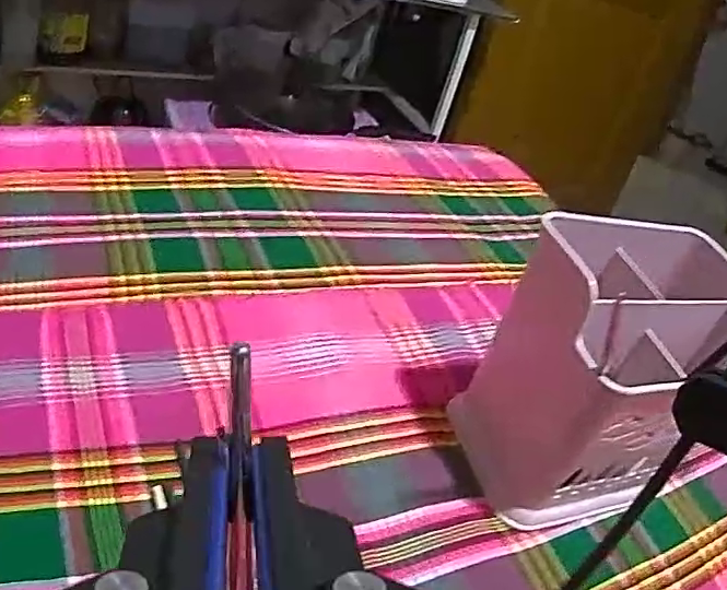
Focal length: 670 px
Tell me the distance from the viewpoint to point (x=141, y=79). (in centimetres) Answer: Approx. 147.7 centimetres.
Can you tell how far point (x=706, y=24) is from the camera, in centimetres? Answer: Approx. 310.4 centimetres.
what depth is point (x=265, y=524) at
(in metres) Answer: Approx. 0.095 metres.
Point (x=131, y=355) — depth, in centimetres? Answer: Approx. 36.6 centimetres.
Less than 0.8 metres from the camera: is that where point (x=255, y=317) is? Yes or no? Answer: Yes.
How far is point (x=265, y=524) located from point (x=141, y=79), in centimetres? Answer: Approx. 157.1 centimetres.
